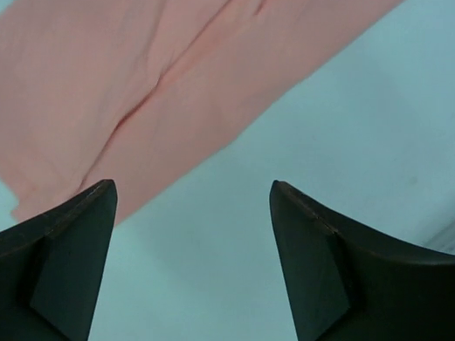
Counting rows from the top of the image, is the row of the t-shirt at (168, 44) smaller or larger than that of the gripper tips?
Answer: smaller
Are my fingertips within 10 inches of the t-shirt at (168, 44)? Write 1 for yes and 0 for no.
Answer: 1
